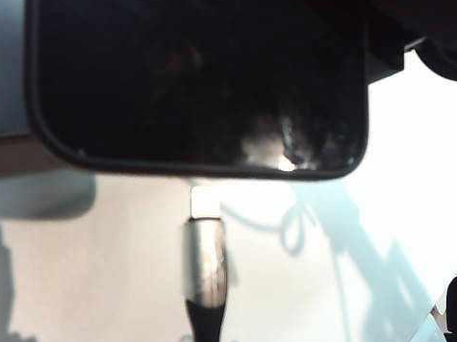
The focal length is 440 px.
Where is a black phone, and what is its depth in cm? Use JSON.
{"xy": [175, 64], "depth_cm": 9.2}
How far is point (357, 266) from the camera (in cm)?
31.1
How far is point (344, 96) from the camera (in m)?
0.111
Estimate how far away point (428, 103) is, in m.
0.529
